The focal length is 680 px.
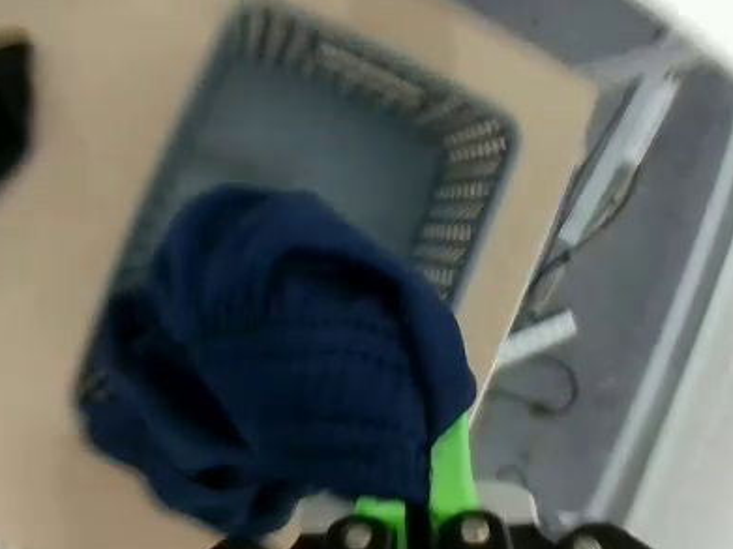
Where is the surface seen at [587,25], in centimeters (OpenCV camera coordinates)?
(55.2, -64.5, 161.8)

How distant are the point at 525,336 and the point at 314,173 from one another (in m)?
1.144

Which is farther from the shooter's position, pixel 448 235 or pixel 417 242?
pixel 417 242

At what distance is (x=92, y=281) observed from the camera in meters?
0.523

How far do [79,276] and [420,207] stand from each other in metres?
0.289

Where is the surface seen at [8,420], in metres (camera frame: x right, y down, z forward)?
(-0.300, 0.117, 0.511)

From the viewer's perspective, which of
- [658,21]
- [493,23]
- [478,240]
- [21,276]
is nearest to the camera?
[478,240]

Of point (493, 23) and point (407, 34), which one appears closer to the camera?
point (407, 34)

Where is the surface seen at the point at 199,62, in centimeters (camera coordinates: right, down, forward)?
(-13.8, -17.2, 53.3)

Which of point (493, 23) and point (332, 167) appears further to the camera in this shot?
point (493, 23)

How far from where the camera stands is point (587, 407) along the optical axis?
1.689 metres

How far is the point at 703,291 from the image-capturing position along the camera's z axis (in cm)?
170.1

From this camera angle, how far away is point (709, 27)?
0.664 m

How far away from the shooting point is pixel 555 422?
1.671 metres

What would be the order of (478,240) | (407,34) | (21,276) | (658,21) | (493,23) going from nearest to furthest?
(478,240) → (21,276) → (407,34) → (493,23) → (658,21)

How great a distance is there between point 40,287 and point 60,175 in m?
0.090

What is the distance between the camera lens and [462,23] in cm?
58.9

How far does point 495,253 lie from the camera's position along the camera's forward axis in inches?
23.97

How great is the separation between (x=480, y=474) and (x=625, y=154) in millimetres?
879

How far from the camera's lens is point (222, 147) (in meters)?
0.541

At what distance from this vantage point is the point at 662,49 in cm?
95.9

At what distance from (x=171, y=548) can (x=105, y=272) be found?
0.241 metres

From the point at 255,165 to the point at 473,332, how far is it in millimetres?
239
